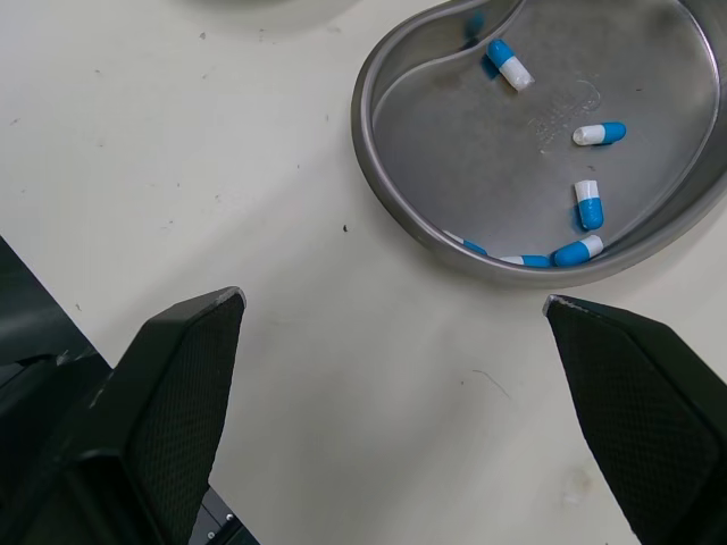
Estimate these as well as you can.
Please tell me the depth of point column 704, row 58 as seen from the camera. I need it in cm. 17.9 centimetres.
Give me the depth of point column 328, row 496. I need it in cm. 13.9 centimetres.
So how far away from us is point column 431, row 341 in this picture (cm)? 15.2 centimetres.
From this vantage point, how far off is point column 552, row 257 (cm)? 16.0 centimetres.
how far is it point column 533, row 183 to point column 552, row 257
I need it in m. 0.029 metres.
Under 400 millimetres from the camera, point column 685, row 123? Yes.
